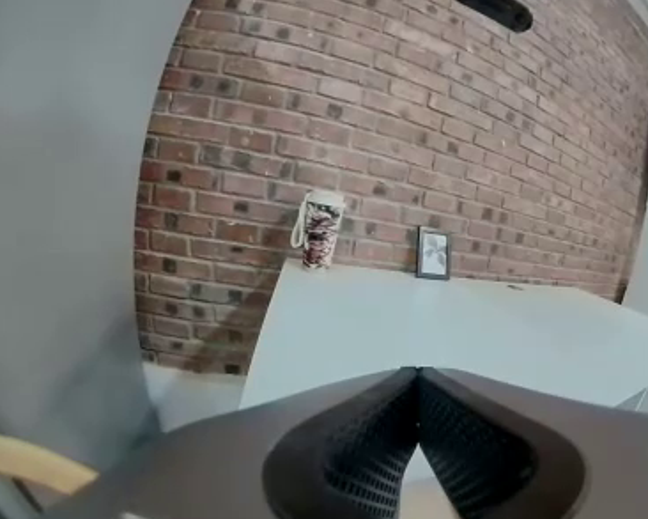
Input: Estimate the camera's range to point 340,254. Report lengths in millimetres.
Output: 726mm
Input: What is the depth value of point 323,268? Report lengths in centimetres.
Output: 62cm
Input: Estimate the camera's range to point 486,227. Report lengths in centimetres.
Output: 74cm
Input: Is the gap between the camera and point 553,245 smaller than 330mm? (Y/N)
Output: N
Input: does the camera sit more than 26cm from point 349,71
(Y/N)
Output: Y
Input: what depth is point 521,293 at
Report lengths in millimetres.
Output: 659mm
